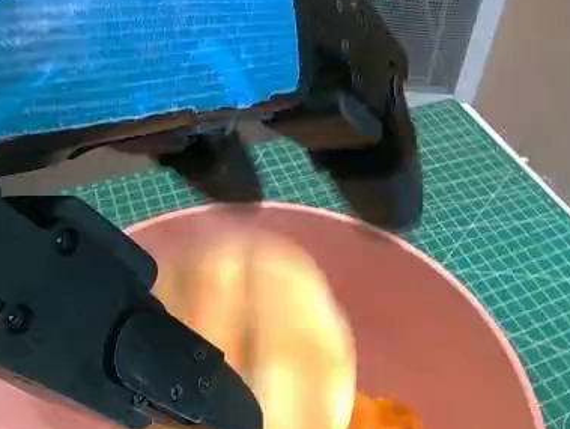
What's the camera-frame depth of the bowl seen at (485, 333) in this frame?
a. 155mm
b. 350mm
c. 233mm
c
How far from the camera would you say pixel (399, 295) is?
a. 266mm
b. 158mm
a
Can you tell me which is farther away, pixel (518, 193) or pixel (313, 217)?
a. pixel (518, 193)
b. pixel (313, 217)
a
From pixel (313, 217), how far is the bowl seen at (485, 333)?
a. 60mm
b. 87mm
b
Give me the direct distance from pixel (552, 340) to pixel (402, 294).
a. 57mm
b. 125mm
b
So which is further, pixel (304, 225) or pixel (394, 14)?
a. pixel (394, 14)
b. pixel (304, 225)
a
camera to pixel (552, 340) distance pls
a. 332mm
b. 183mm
a
